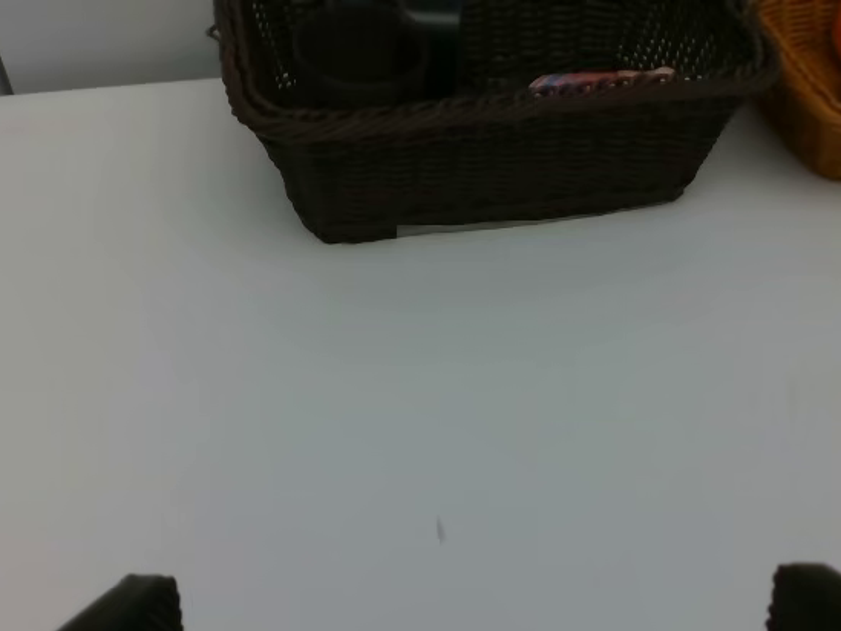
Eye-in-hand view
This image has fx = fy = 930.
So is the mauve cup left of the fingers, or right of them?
Left.
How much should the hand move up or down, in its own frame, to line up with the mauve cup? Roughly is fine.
Up: 4 centimeters.
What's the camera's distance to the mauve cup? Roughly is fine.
About 51 centimeters.
